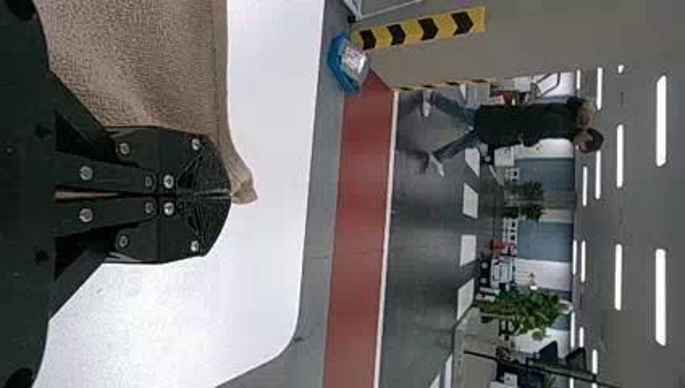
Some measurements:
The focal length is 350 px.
**Question:** I wonder if the point at (656, 141) is further away from the camera than the point at (551, 122). Answer yes or no.
**Answer:** yes

**Question:** Is the point at (414, 327) farther from the camera than the point at (609, 299), or is it the other way around?
**Answer:** the point at (609, 299)

**Question:** What is the distance between the camera and the point at (475, 227)?
**Answer:** 7.55m

**Question:** Which of these is closer to the viewer: the point at (343, 325) or the point at (453, 359)?
**Answer:** the point at (343, 325)

